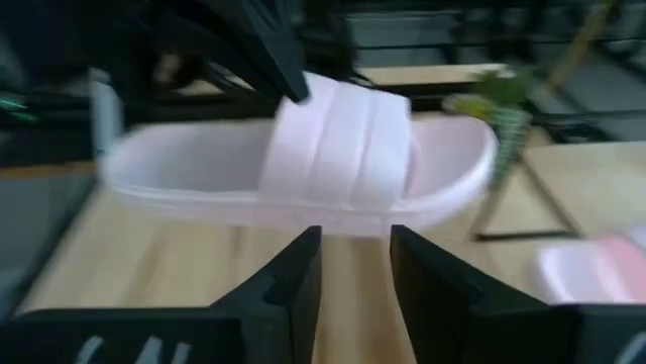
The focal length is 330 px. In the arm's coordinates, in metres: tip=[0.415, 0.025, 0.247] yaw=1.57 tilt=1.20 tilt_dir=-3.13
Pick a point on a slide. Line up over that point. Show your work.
Slide: pixel (333, 167)
Where the gripper would land: below the picture
Error right in the picture: about -0.009 m
Error up in the picture: about 0.058 m
Picture right, in the arm's axes = (cos(yaw), sin(yaw)) = (cos(1.57), sin(1.57)) = (0.001, 1.000)
Picture up, in the arm's axes = (-sin(yaw), cos(yaw)) = (-1.000, 0.001)
Move = error right * picture right + error up * picture up = -0.009 * (0.001, 1.000) + 0.058 * (-1.000, 0.001) = (-0.058, -0.009) m
New position = tip + move = (0.415, 0.025) + (-0.058, -0.009) = (0.357, 0.016) m
Distance to move = sqrt((-0.058)^2 + (-0.009)^2) = 0.059 m
Lined up already (within 0.02 m)? 0.059 >= 0.02, so no
